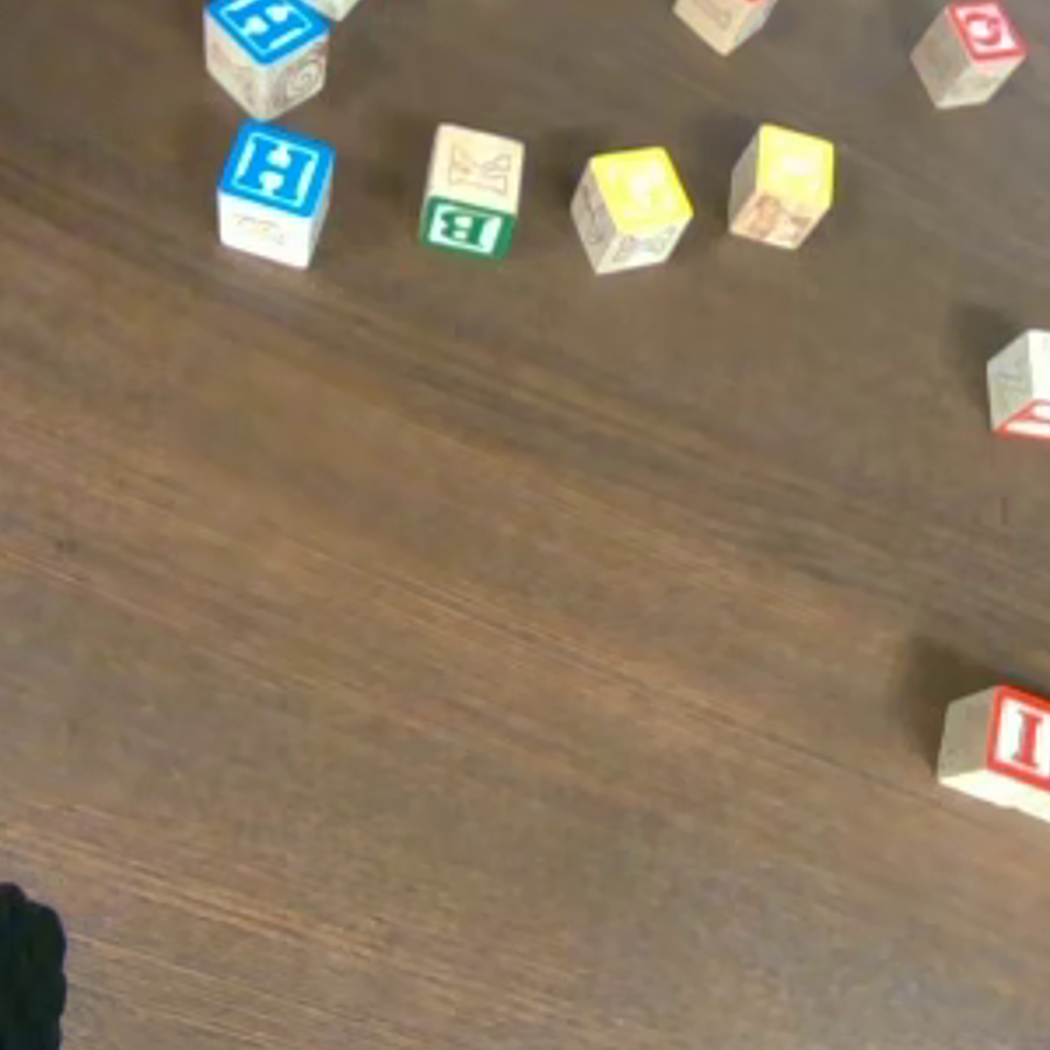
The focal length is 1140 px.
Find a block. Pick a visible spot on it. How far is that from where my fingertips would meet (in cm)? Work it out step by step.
Where the fingertips would meet: at (613, 943), depth ≈ 9.5 cm
Block: at (260, 26), depth ≈ 37.8 cm
Forward = object depth − fingertip depth = 37.8 − 9.5 = 28.3 cm
Right of the fingertips ≈ -12.1 cm
Down from the fingertips ≈ -20.6 cm
Distance = √(forward² + right² + down²) = √(28.3² + (-12.1)² + (-20.6)²) = 37.0 cm
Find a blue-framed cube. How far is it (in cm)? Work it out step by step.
Pixel: (278, 183)
Opposite edges: (256, 255), (292, 134)
Size in pixels = √((292 − 256)² + (255 − 134)²) = 126 px
True size ≈ 4.1 cm
Depth = focal length × true size ÷ size in pixels = 1140 × 4.1 ÷ 126 = 37.1 cm
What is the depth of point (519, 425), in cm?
39.3
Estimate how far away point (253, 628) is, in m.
0.345
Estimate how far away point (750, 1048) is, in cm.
34.9
